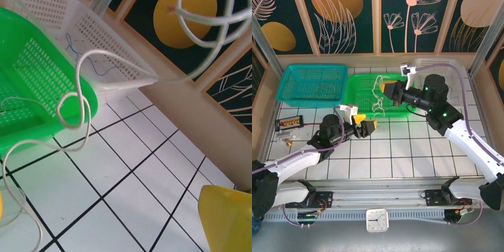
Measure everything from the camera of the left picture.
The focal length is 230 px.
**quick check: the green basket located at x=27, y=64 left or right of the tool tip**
left

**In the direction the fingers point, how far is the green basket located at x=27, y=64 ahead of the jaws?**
344 millimetres

